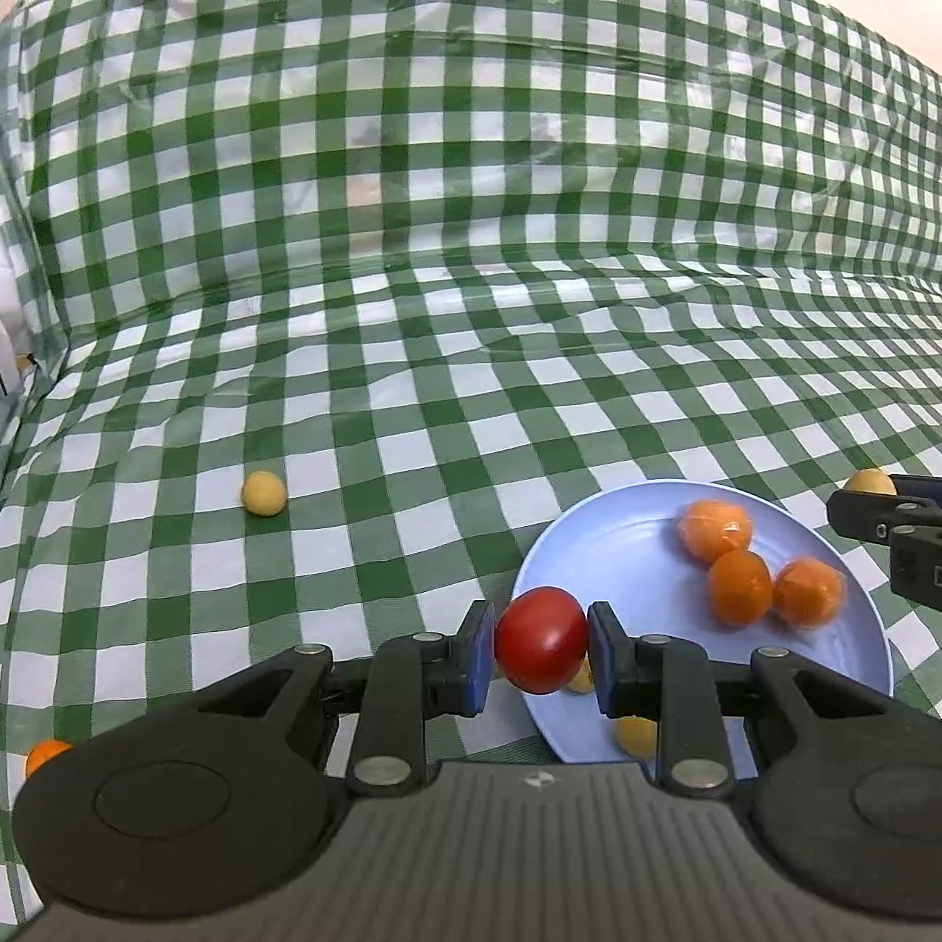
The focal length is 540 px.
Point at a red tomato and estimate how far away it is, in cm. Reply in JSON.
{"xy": [540, 638], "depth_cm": 14.0}
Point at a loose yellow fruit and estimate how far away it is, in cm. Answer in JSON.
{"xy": [262, 493], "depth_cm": 27.6}
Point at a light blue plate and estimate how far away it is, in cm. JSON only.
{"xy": [617, 536], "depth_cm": 29.5}
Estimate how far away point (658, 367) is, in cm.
42.6
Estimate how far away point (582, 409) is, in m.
0.377
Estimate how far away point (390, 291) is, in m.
0.455
